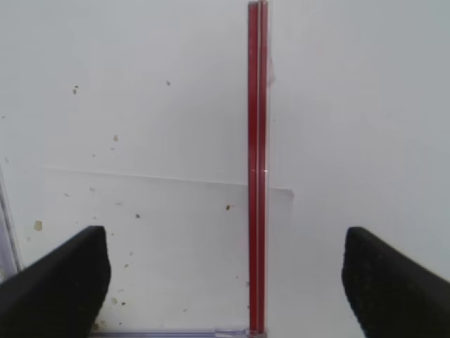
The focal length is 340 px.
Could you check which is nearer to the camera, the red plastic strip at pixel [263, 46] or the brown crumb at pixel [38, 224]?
The red plastic strip, it seems.
